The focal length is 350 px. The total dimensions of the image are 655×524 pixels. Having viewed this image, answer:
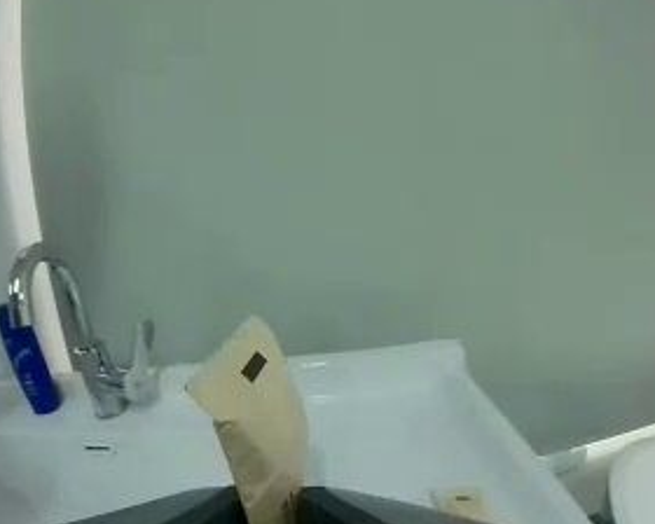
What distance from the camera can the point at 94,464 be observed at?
0.359 metres

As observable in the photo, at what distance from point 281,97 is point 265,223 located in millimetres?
210

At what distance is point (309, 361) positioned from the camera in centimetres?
50.0

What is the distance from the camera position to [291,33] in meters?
0.543

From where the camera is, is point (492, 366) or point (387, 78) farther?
point (492, 366)

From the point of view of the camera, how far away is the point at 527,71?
562 millimetres

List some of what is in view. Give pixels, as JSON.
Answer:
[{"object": "flat beige toothbrush", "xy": [258, 419]}]

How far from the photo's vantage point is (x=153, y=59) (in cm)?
53.9

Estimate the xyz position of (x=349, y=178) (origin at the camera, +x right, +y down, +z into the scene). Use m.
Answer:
(0.037, -0.137, 0.584)

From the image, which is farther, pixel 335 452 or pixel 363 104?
pixel 363 104

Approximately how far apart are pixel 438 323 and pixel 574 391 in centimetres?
36.6

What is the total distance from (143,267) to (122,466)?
1.158ft

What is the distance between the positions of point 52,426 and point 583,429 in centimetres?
104.7

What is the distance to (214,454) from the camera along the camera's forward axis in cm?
39.3

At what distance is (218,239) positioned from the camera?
592 mm

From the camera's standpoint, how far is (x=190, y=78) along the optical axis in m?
0.548

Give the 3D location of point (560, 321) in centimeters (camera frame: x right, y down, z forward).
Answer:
(46.1, 10.6, 63.7)

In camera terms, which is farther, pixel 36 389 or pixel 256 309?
pixel 256 309
